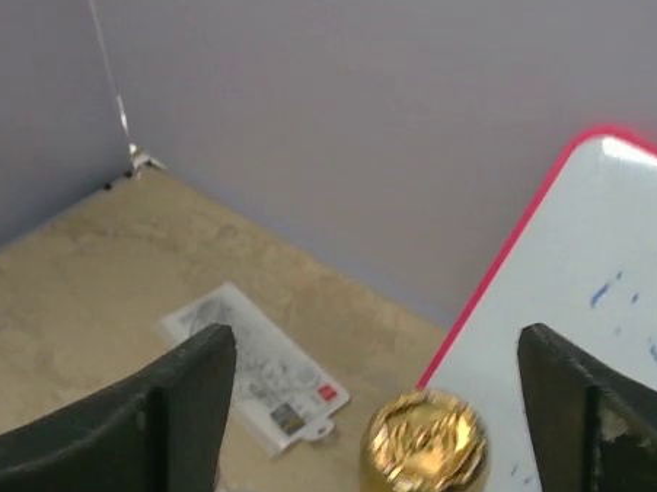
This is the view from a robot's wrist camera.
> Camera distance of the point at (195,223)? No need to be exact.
About 27 in.
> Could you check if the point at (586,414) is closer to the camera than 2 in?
No.
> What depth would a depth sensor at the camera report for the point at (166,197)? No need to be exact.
About 28 in.
